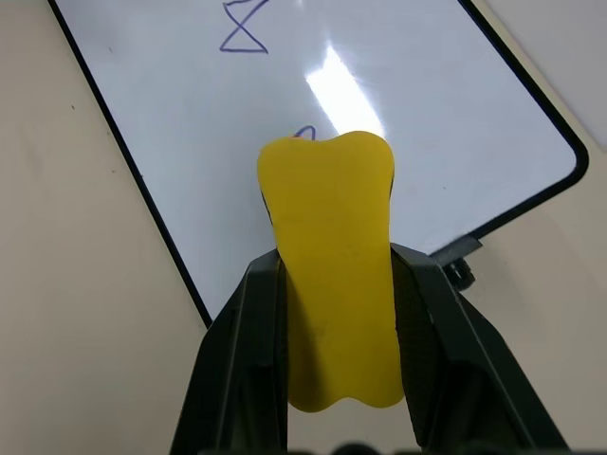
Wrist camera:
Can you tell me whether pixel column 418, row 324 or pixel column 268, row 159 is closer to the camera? pixel column 418, row 324
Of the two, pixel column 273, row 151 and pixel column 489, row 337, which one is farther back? pixel column 273, row 151
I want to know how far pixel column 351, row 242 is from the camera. 90 mm
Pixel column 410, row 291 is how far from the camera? 77 mm
